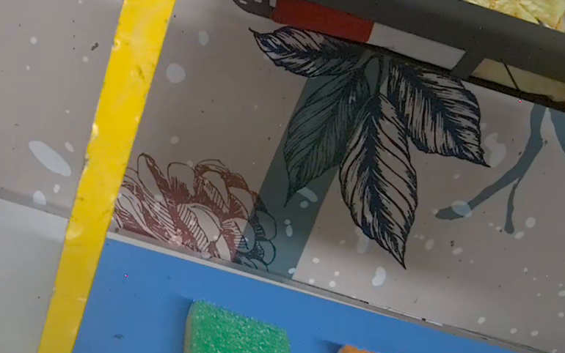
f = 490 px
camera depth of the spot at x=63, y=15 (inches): 20.7
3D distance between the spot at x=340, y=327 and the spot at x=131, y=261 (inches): 6.8
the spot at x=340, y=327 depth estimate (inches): 16.9
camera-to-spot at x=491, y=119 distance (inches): 27.1
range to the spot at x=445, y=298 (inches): 31.7
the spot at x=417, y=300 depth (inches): 31.5
